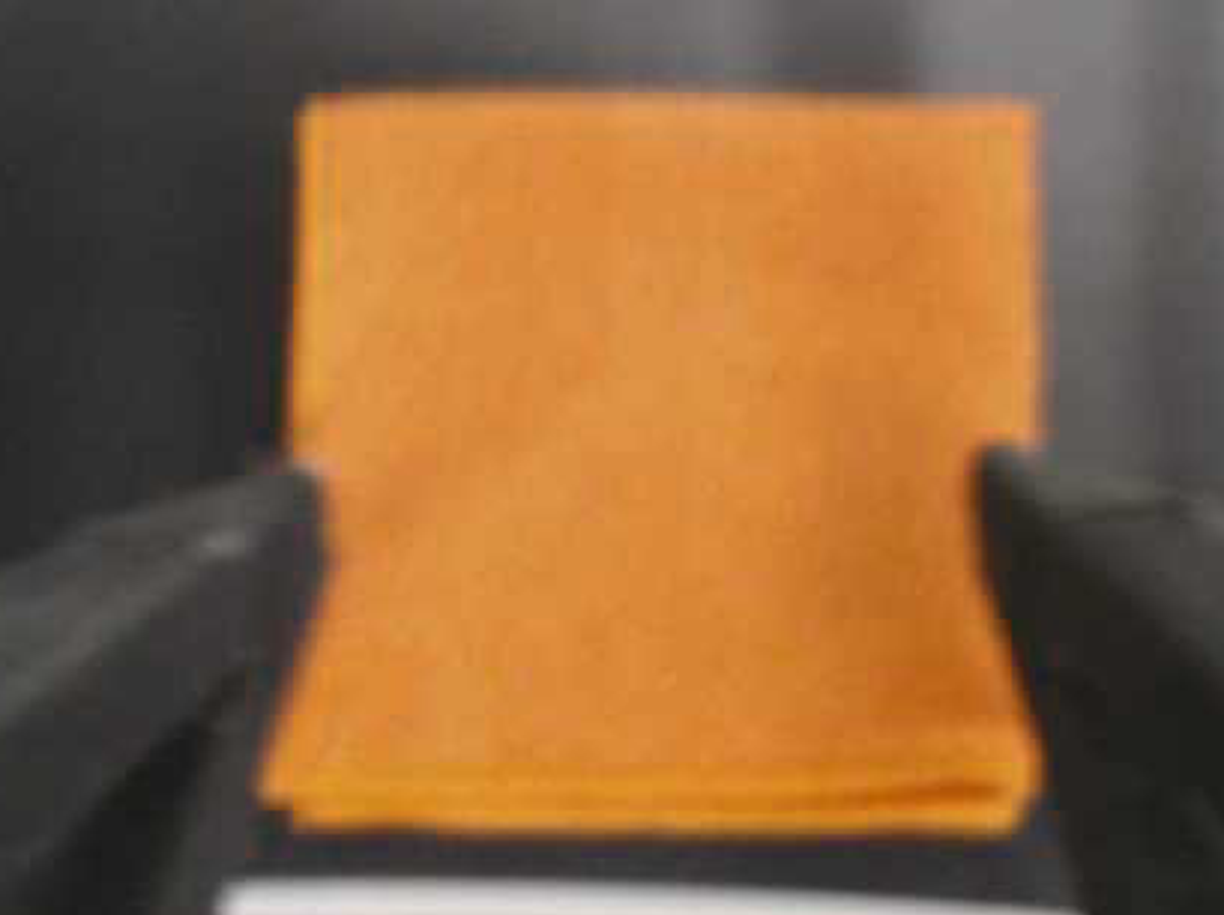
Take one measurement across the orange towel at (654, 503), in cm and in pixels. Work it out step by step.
Physical size ≈ 15.0 cm
Endpoints: (651, 828), (658, 95)
Size in the image = √((658 − 651)² + (828 − 95)²) = 733 px
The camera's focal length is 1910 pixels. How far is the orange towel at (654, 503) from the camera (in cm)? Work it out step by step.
Depth = focal length × physical size ÷ size in the image = 1910 × 15.0 ÷ 733 = 39.1 cm
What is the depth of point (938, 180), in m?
0.394
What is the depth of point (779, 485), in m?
0.382
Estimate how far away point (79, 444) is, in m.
0.396
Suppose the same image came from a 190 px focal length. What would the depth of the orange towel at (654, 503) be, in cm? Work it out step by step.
Depth = focal length × physical size ÷ size in the image = 190 × 15.0 ÷ 733 = 3.9 cm
